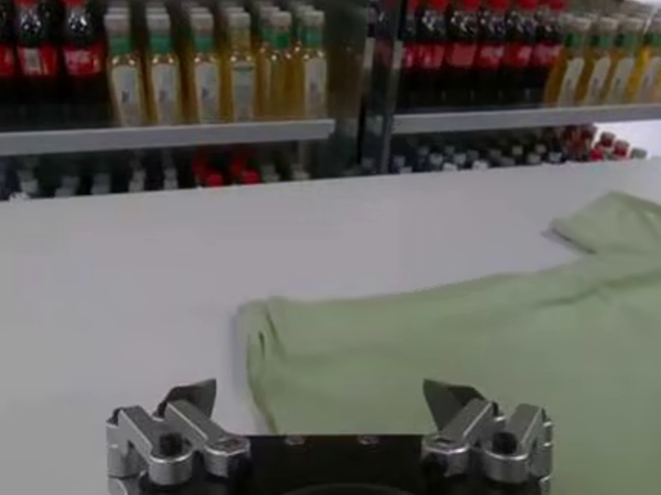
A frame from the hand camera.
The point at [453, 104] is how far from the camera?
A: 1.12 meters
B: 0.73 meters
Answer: A
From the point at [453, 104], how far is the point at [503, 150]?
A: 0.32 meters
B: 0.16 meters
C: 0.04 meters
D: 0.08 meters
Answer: A
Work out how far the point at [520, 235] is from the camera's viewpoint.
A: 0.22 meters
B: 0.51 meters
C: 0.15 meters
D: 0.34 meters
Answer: B
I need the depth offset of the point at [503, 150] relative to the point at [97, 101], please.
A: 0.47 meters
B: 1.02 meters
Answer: A
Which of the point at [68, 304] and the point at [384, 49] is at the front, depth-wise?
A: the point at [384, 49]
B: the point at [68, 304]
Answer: B
